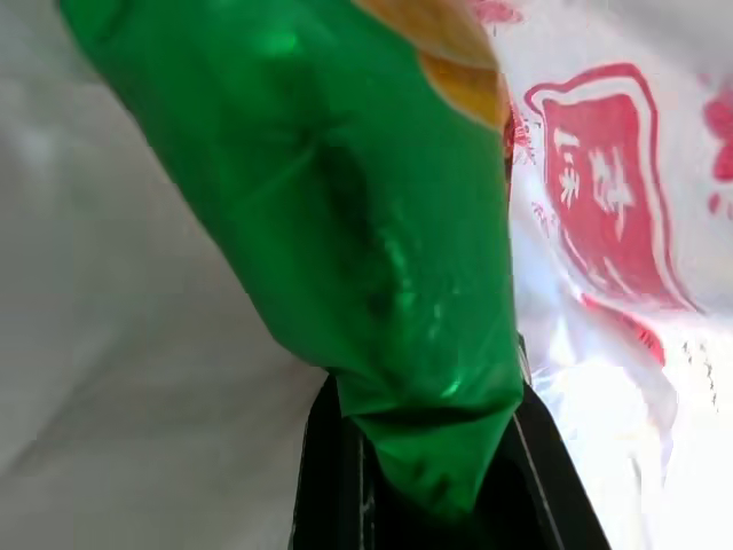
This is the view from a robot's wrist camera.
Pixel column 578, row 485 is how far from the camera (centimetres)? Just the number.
6.0
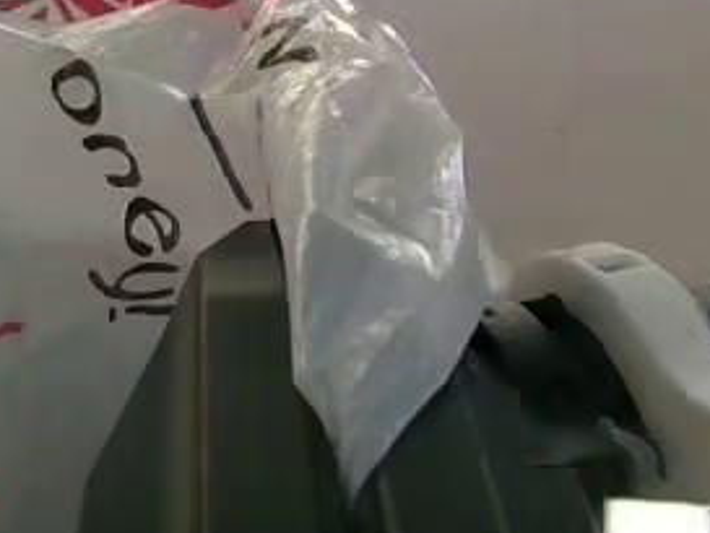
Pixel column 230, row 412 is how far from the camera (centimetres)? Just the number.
6.4
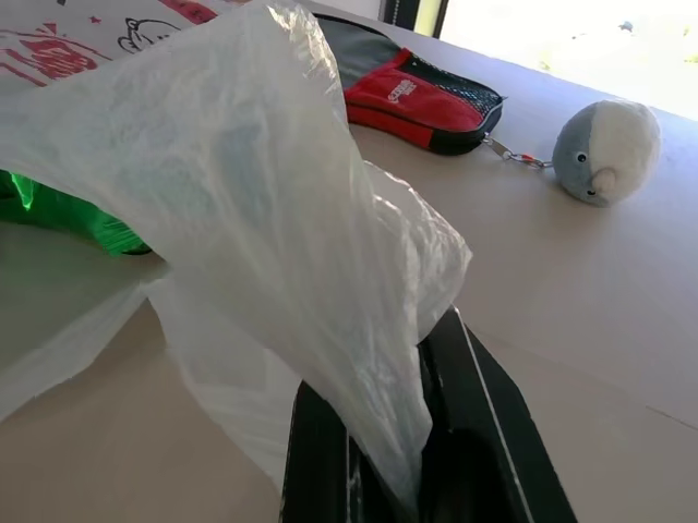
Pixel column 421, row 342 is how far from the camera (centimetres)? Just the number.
6.7
